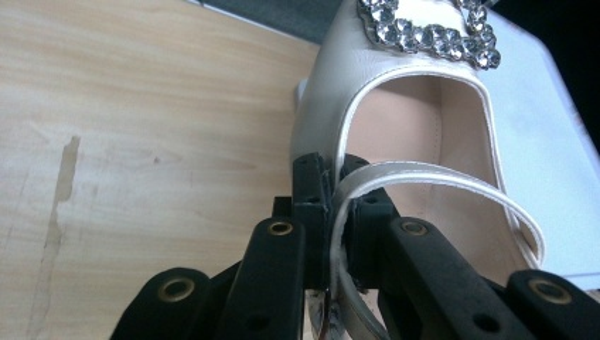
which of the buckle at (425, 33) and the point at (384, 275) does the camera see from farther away the buckle at (425, 33)
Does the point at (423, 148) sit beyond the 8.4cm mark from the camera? yes
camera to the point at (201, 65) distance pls 32.9cm
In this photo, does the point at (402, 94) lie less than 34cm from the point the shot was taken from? yes
